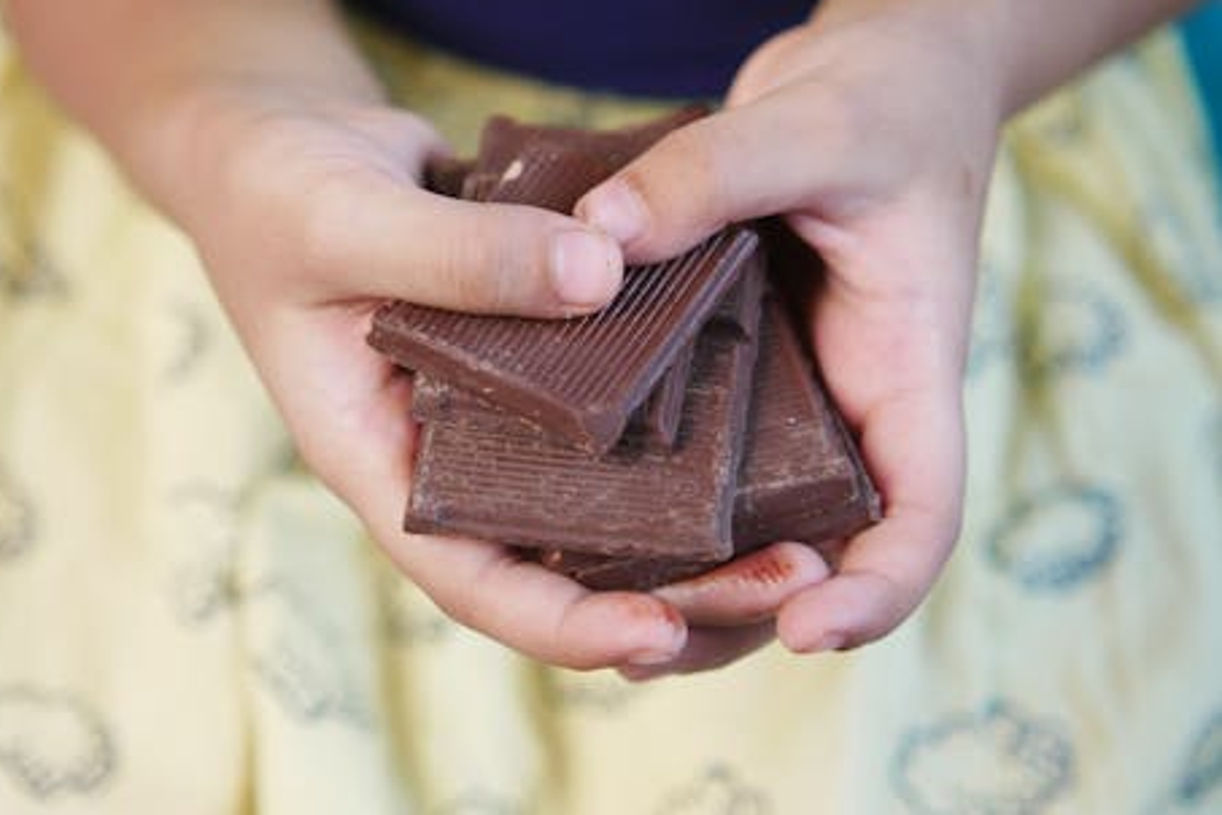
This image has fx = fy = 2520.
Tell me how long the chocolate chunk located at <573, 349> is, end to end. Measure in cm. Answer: roughly 4.8cm
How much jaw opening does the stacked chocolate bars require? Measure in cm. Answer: roughly 7.3cm
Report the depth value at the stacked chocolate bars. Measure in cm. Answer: roughly 32.7cm
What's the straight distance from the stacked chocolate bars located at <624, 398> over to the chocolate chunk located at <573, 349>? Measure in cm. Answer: roughly 1.3cm
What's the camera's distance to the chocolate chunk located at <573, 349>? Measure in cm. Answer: roughly 33.7cm
